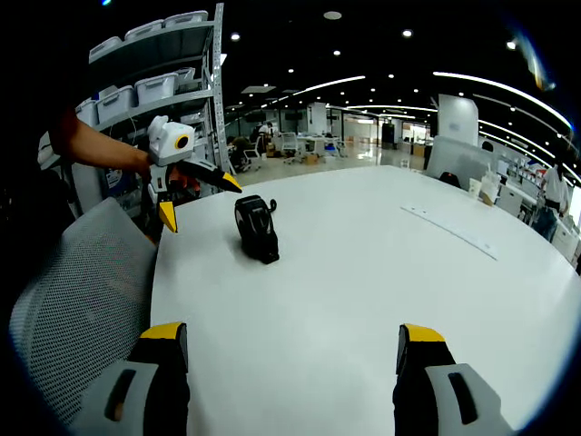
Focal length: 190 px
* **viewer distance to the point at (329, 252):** 29.6 cm.
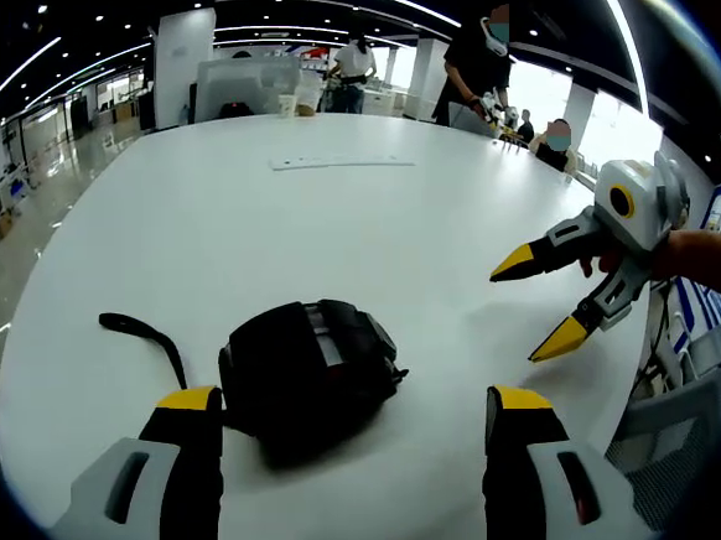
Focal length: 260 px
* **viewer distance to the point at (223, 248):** 25.4 cm.
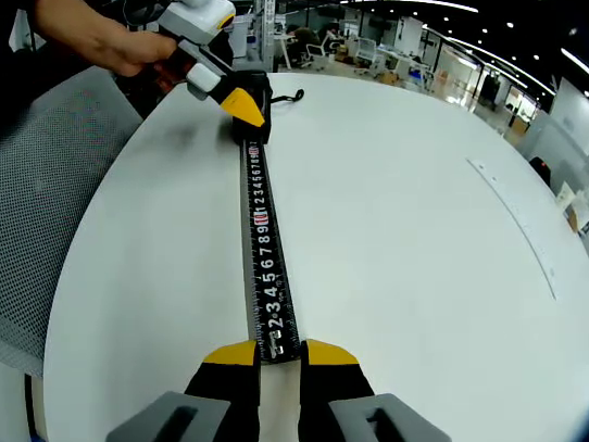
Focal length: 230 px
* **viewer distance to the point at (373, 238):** 18.3 cm.
